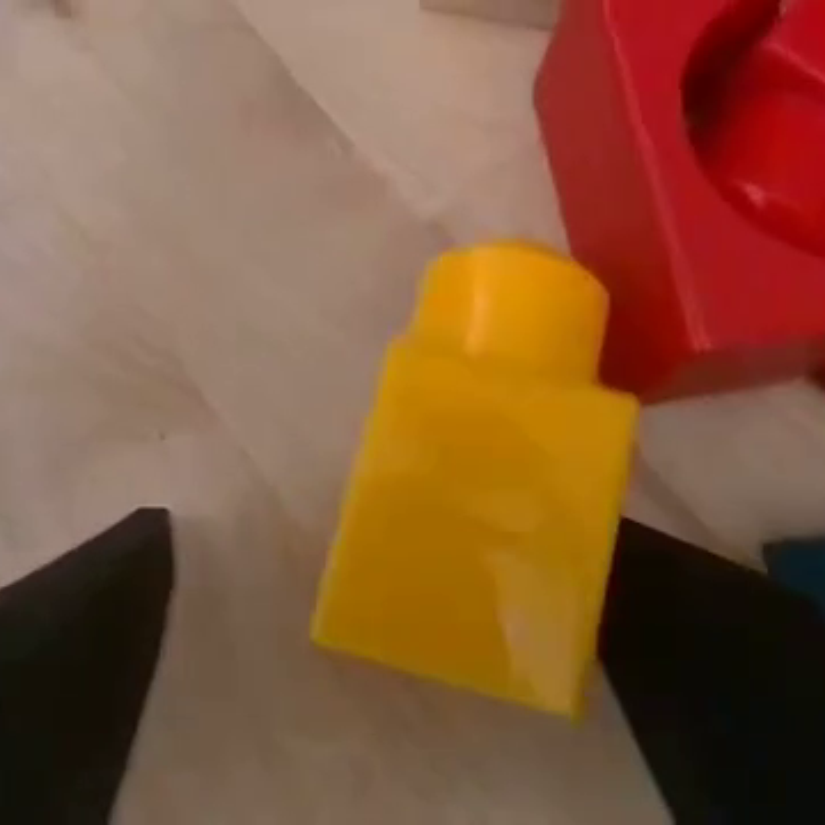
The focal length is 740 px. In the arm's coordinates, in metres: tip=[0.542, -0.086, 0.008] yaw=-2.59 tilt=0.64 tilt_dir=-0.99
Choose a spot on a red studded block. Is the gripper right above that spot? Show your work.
Red studded block: at (768, 209)
Spot straight below the gripper: (384, 549)
Offset right in the image ≈ 0.048 m
Offset up in the image ≈ 0.038 m
Image right, in the arm's axes = (cos(yaw), sin(yaw)) = (cos(-2.59), sin(-2.59)) = (-0.852, -0.524)
Image up, in the arm's axes = (-sin(yaw), cos(yaw)) = (0.524, -0.852)
Move = offset right × image right + offset up × image up = 0.048 × (-0.852, -0.524) + 0.038 × (0.524, -0.852) = (-0.021, -0.058) m
Goal = tip + move = (0.542, -0.086) + (-0.021, -0.058) = (0.521, -0.144) m
Distance to move = √((-0.021)² + (-0.058)²) = 0.062 m
Lined up (within 0.02 m)? 0.062 ≥ 0.02, so no
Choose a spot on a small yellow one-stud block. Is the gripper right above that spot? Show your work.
Small yellow one-stud block: at (482, 516)
Spot straight below the gripper: (384, 549)
Offset right in the image ≈ 0.009 m
Offset up in the image ≈ 0.000 m
Image right, in the arm's axes = (cos(yaw), sin(yaw)) = (cos(-2.59), sin(-2.59)) = (-0.852, -0.524)
Image up, in the arm's axes = (-sin(yaw), cos(yaw)) = (0.524, -0.852)
Move = offset right × image right + offset up × image up = 0.009 × (-0.852, -0.524) + 0.000 × (0.524, -0.852) = (-0.008, -0.005) m
Goal = tip + move = (0.542, -0.086) + (-0.008, -0.005) = (0.534, -0.091) m
Distance to move = √((-0.008)² + (-0.005)²) = 0.009 m
Lined up (within 0.02 m)? 0.009 < 0.02, so yes
